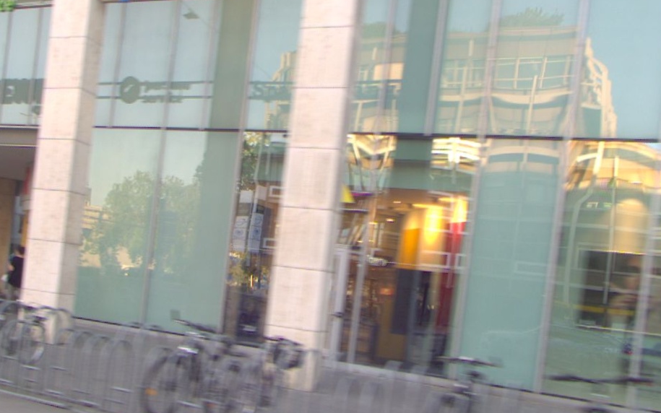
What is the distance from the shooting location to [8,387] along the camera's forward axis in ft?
26.2

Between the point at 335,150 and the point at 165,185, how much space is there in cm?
613

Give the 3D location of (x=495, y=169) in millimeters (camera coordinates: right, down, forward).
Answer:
(3007, -627, 13672)

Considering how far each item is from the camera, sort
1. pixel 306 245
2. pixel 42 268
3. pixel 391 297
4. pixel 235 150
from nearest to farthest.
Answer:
pixel 306 245
pixel 42 268
pixel 235 150
pixel 391 297

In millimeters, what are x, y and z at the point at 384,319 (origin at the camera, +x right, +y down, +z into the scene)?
(1268, 2567, 16809)

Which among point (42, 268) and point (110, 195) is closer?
point (42, 268)

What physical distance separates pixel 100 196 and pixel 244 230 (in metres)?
44.5

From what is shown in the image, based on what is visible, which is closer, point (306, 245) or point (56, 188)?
point (306, 245)

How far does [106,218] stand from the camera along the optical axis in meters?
16.5

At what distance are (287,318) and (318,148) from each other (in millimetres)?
2595

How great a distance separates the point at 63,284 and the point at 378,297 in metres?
7.37

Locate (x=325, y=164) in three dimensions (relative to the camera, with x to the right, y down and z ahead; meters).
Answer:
(-0.10, -0.60, 11.20)

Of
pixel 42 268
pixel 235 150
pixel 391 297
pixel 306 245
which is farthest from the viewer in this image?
pixel 391 297

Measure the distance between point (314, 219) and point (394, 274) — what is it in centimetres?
617

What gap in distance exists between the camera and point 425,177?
55.7 ft

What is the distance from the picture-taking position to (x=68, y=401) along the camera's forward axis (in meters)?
7.49

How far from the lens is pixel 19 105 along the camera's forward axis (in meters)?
17.8

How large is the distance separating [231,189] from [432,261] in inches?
1567

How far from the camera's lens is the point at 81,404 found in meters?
7.22

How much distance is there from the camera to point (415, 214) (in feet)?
55.7

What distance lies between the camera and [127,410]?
300 inches

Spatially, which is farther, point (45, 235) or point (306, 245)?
point (45, 235)

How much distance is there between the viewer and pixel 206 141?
15.8 meters
